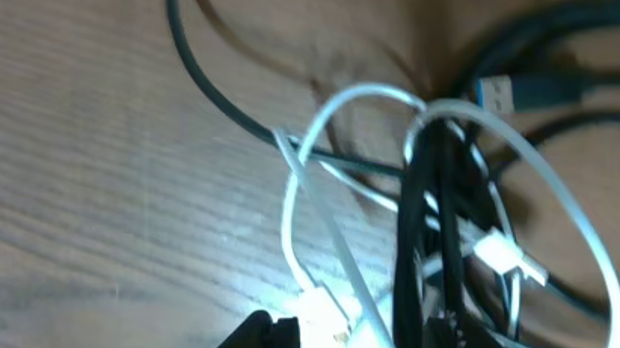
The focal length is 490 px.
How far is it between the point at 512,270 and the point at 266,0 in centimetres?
14.7

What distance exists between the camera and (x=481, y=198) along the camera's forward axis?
0.628 ft

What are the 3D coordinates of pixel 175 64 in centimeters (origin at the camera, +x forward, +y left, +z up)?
(20.5, 5.4, 4.5)

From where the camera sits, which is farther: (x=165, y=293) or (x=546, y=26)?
(x=165, y=293)

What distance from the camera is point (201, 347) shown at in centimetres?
22.9

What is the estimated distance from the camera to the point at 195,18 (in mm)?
201

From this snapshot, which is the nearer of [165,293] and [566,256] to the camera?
[566,256]

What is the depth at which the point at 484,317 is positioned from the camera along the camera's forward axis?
204 millimetres

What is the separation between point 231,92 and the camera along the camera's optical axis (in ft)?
0.670

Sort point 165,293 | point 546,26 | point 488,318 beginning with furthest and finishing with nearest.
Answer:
point 165,293
point 488,318
point 546,26

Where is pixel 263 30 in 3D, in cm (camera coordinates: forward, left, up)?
(19.7, 1.8, 5.7)

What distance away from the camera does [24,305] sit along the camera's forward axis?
0.237 metres

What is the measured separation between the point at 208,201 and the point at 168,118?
0.038 meters

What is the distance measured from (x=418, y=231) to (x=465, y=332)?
9.2 cm

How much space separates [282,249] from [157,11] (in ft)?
0.361

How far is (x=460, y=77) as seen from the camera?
0.620ft

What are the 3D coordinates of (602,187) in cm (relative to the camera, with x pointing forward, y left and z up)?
(18.9, -12.0, -0.6)

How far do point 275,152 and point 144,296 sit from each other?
8.9 centimetres

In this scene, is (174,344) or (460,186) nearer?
(460,186)

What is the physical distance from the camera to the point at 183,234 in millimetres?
219

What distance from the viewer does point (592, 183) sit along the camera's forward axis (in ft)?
0.621

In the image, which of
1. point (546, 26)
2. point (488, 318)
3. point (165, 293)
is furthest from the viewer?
point (165, 293)

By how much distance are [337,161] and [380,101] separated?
1.19 inches
